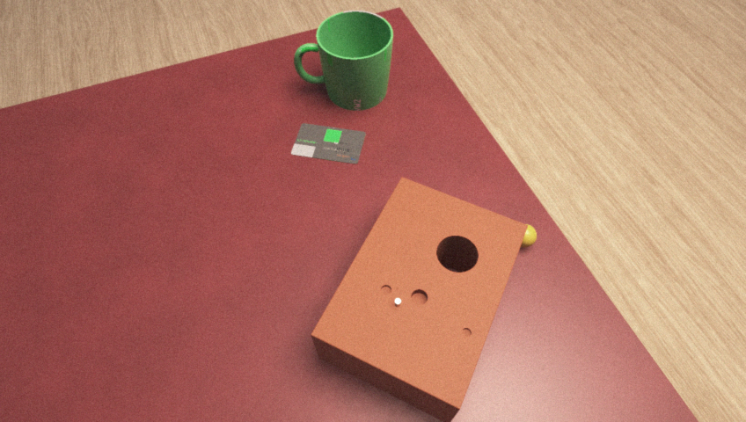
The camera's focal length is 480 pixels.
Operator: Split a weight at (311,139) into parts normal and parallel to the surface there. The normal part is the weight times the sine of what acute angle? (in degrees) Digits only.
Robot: 90
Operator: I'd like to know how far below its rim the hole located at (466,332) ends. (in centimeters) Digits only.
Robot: 0.3
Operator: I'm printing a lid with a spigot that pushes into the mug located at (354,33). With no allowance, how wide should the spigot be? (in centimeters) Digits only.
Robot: 9.0
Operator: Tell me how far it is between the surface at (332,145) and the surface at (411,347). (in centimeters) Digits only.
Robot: 30.0
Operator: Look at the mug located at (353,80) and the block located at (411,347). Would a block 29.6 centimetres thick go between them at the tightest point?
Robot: no
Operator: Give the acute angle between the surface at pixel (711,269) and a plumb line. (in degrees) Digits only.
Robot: 90
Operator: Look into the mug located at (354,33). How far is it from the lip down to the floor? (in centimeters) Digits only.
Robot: 8.4
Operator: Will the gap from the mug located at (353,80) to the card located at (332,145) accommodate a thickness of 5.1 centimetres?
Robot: no
